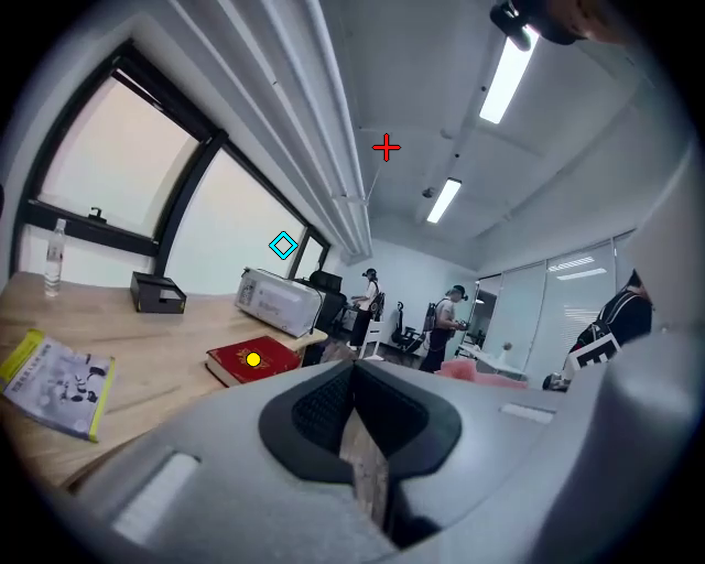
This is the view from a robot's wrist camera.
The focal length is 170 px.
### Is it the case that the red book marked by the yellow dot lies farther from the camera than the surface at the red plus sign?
no

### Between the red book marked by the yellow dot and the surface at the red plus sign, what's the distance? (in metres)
3.0

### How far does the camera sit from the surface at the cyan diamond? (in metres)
2.1

